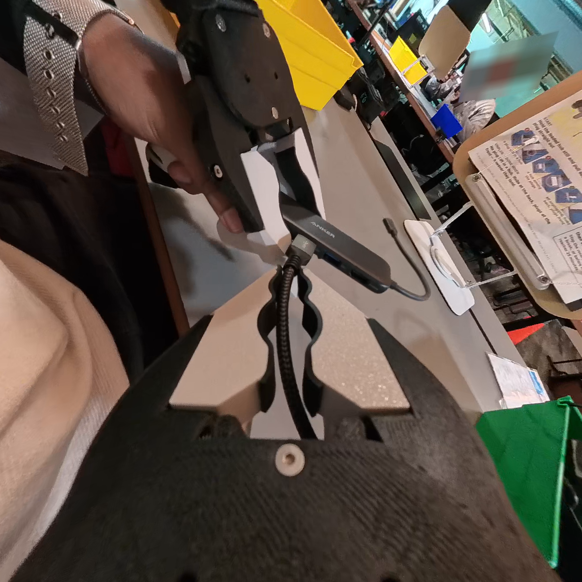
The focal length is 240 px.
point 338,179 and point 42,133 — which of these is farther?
point 42,133

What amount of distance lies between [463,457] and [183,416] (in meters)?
0.066

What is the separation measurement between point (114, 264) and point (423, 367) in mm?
255

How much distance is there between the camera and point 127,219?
0.251 m

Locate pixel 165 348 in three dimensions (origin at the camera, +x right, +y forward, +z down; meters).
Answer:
(-0.109, 0.212, 0.050)

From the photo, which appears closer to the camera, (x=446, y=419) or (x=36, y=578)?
(x=36, y=578)

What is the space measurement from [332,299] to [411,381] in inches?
1.75

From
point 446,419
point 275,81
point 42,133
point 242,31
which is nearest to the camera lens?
point 446,419

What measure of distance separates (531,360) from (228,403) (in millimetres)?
4572

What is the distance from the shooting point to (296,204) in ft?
0.603

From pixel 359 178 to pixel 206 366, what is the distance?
508 millimetres

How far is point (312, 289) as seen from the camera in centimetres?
11.2

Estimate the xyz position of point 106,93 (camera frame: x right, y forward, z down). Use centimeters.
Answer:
(-10.2, 13.4, -10.9)

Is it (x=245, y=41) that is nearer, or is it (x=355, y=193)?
(x=245, y=41)

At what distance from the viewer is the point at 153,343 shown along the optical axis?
211mm

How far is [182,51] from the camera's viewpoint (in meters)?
0.108

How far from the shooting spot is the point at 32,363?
118 mm

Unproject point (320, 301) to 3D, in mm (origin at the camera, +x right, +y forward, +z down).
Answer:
(12, 103, 5)

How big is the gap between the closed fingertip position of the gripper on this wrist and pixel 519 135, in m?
0.494

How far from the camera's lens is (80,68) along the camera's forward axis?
0.129m

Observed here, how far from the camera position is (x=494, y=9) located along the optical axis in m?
4.693

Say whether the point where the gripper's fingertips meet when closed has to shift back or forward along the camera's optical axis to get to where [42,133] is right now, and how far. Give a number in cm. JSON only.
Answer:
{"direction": "forward", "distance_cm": 46.7}

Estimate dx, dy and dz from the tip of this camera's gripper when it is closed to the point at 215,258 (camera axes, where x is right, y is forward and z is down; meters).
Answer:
(-0.068, 0.065, -0.015)

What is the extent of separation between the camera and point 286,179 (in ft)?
0.607

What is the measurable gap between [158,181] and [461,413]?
23.7 centimetres

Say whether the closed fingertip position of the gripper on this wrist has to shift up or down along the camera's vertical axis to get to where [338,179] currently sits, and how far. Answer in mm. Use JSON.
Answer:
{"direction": "up", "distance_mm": 181}

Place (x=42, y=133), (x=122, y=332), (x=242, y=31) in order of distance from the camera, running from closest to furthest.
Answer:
1. (x=242, y=31)
2. (x=122, y=332)
3. (x=42, y=133)
